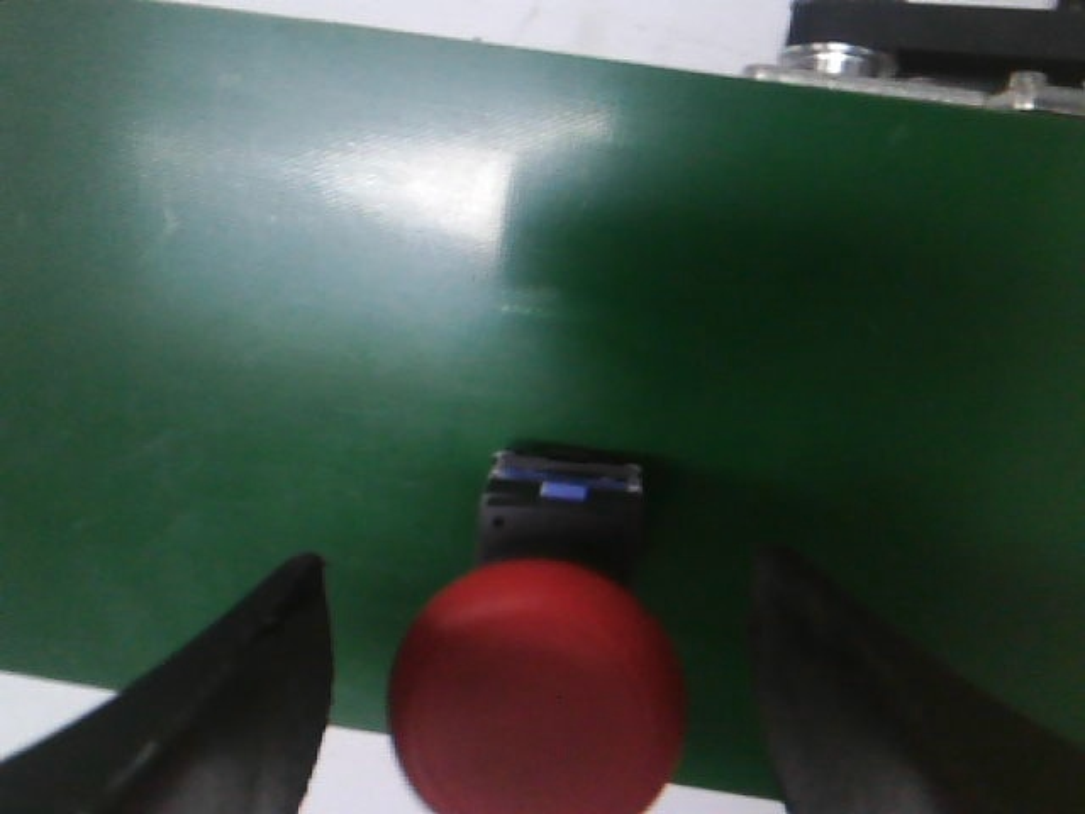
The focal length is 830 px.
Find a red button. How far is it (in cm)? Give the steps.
Location: (536, 699)
Opposite edges: (390, 686), (682, 686)
Size in pixels = 682 − 390 = 292 px
True size ≈ 4.2 cm
Distance = focal length × true size / size in pixels = 830 × 4.2 / 292 = 11.9 cm
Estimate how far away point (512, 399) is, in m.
0.176
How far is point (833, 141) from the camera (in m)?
0.164
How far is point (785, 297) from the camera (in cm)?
16.9
